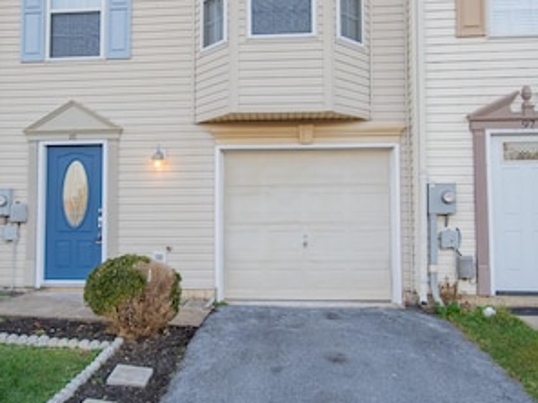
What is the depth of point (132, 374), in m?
4.354
